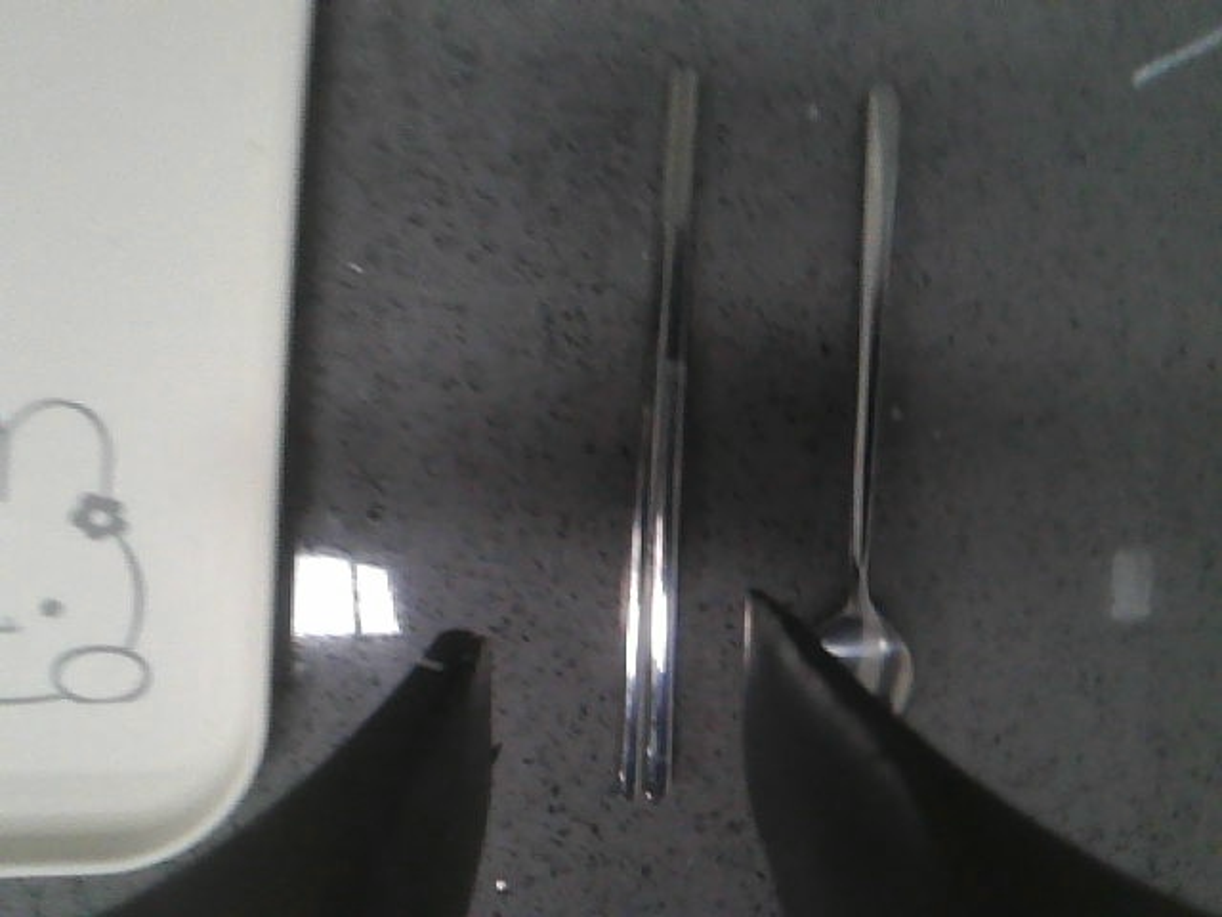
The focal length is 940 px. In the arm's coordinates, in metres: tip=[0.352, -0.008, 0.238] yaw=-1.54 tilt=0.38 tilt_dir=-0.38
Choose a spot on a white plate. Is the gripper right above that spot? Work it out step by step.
White plate: at (149, 115)
Going straight down, the gripper lands at: (547, 560)
Gap right in the image: about -0.090 m
Gap up in the image: about 0.107 m
Image right, in the arm's axes = (cos(yaw), sin(yaw)) = (cos(-1.54), sin(-1.54)) = (0.031, -1.000)
Image up, in the arm's axes = (-sin(yaw), cos(yaw)) = (1.000, 0.031)
Move = gap right * image right + gap up * image up = -0.090 * (0.031, -1.000) + 0.107 * (1.000, 0.031) = (0.104, 0.093) m
Goal = tip + move = (0.352, -0.008) + (0.104, 0.093) = (0.456, 0.085) m
Distance to move = sqrt(0.104^2 + 0.093^2) = 0.140 m
Lined up (within 0.02 m)? 0.140 >= 0.02, so no
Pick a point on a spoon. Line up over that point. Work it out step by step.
Spoon: at (860, 635)
Going straight down, the gripper lands at: (547, 560)
Gap right in the image: about 0.083 m
Gap up in the image: about -0.024 m
Image right, in the arm's axes = (cos(yaw), sin(yaw)) = (cos(-1.54), sin(-1.54)) = (0.031, -1.000)
Image up, in the arm's axes = (-sin(yaw), cos(yaw)) = (1.000, 0.031)
Move = gap right * image right + gap up * image up = 0.083 * (0.031, -1.000) + (-0.024) * (1.000, 0.031) = (-0.021, -0.084) m
Goal = tip + move = (0.352, -0.008) + (-0.021, -0.084) = (0.331, -0.092) m
Distance to move = sqrt((-0.021)^2 + (-0.084)^2) = 0.087 m
Lined up to begin with (within 0.02 m)? 0.087 >= 0.02, so no
